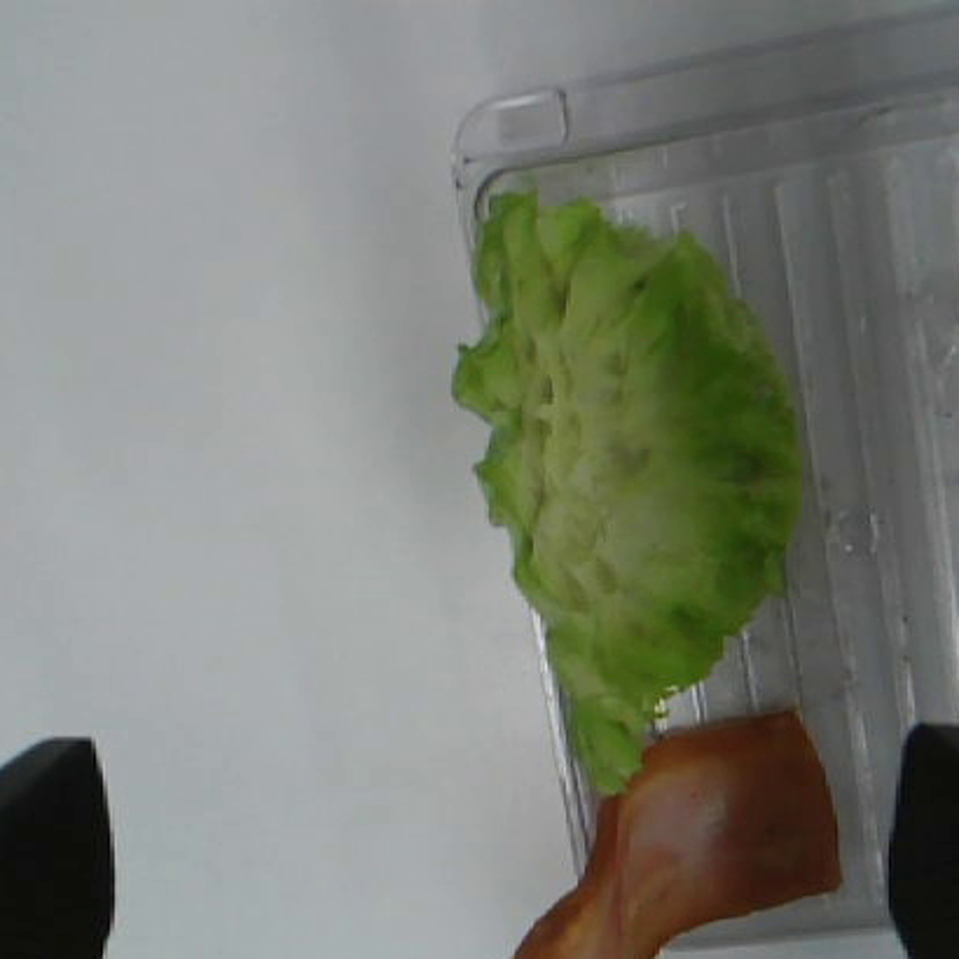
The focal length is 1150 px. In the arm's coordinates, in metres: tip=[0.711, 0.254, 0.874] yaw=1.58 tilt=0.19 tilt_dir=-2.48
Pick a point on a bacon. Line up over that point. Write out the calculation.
Bacon: at (719, 831)
Where the gripper would land: (544, 591)
Offset right in the picture ≈ 0.038 m
Offset up in the picture ≈ -0.067 m
Picture right, in the arm's axes = (cos(yaw), sin(yaw)) = (cos(1.58), sin(1.58)) = (-0.009, 1.000)
Picture up, in the arm's axes = (-sin(yaw), cos(yaw)) = (-1.000, -0.009)
Move = offset right × picture right + offset up × picture up = 0.038 × (-0.009, 1.000) + (-0.067) × (-1.000, -0.009) = (0.067, 0.039) m
Target = tip + move = (0.711, 0.254) + (0.067, 0.039) = (0.778, 0.293) m
Length of the move = √(0.067² + 0.039²) = 0.078 m
Lined up before moving (within 0.02 m)? 0.078 ≥ 0.02, so no
